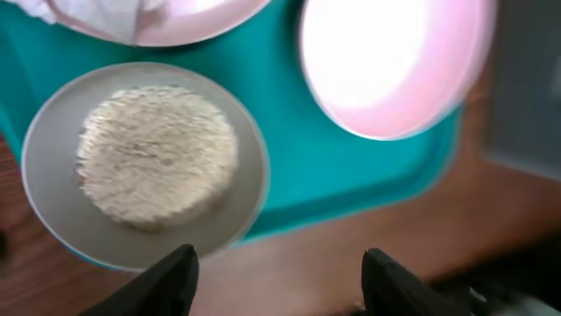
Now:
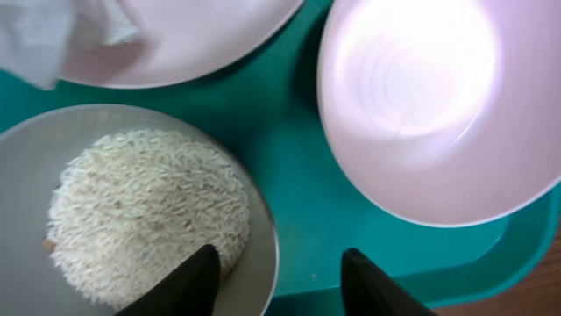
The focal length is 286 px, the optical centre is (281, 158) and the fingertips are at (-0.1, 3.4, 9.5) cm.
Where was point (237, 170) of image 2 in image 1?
[229, 115]
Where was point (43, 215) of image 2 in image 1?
[71, 154]
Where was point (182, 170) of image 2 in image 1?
[185, 118]
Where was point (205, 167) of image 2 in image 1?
[203, 115]
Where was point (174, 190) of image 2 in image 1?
[180, 134]
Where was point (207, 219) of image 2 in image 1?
[205, 156]
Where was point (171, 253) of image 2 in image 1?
[180, 182]
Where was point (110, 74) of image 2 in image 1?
[133, 34]
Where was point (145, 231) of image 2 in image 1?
[158, 166]
